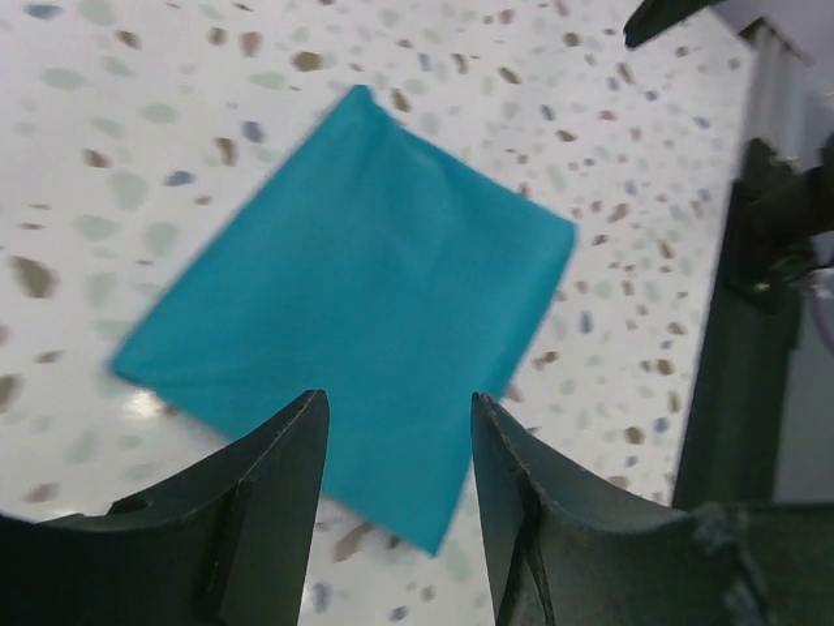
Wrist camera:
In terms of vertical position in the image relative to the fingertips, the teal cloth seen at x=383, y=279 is further up.
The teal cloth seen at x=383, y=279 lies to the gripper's left.
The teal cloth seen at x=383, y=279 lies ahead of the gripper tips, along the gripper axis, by 15.1 cm.
